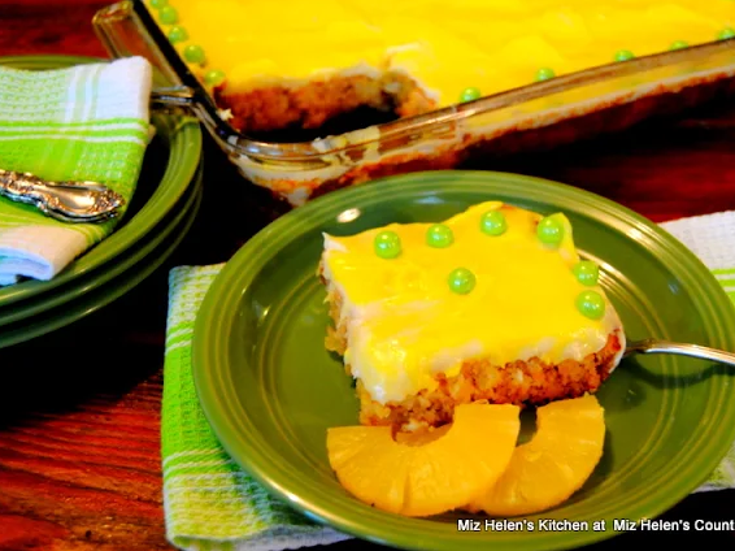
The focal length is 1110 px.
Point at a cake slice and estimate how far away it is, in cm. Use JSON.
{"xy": [468, 316], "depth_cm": 41.4}
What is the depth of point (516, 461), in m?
0.39
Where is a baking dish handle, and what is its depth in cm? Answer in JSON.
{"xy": [133, 42], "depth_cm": 59.5}
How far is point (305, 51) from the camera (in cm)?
59.3
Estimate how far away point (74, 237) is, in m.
0.42
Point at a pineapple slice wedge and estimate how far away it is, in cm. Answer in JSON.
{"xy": [426, 460], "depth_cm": 37.6}
